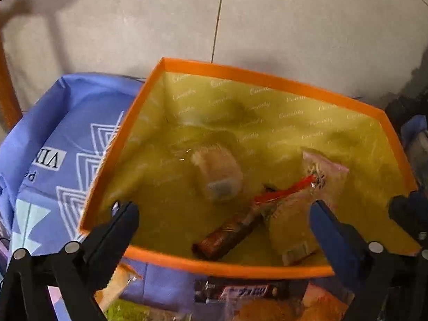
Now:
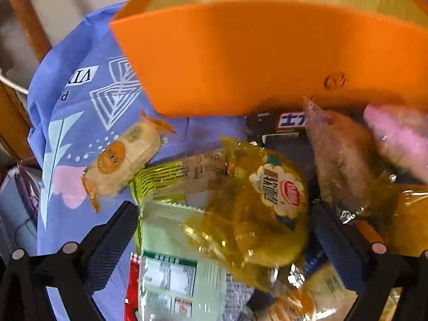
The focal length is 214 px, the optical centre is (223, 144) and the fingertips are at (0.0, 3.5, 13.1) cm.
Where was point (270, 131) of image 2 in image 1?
[213, 297]
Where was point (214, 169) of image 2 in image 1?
out of view
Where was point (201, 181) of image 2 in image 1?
out of view
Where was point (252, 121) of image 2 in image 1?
[200, 287]
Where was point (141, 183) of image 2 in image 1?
[113, 314]
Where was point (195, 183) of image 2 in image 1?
out of view
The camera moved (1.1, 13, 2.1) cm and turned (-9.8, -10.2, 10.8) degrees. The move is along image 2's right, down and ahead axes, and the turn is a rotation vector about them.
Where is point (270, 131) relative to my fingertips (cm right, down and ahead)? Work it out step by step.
Same point in image 1: (213, 297)
Lens distortion: too large to triangulate
Estimated depth ≈ 17.5 cm
Right of the camera = (x - centre x) * depth / focal length = (270 - 223) * 17.5 / 214 = 3.8 cm
Down from the camera = (y - centre y) * depth / focal length = (131 - 144) * 17.5 / 214 = -1.1 cm
From the fingertips = (right, down, depth) - fingertips = (3.8, -1.1, 17.5) - (0.0, 3.5, 13.1) = (3.8, -4.6, 4.4) cm
Is that point where the fingertips would close? no
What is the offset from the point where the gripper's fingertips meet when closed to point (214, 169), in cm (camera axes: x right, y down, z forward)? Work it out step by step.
Same point in image 1: out of view, so can't triangulate
Estimated depth ≈ 15.9 cm
Right of the camera = (x - centre x) * depth / focal length = (214 - 223) * 15.9 / 214 = -0.7 cm
Down from the camera = (y - centre y) * depth / focal length = (169 - 144) * 15.9 / 214 = 1.9 cm
From the fingertips = (right, down, depth) - fingertips = (-0.7, 1.9, 15.9) - (0.0, 3.5, 13.1) = (-0.7, -1.6, 2.8) cm
Is that point where the fingertips would close? no
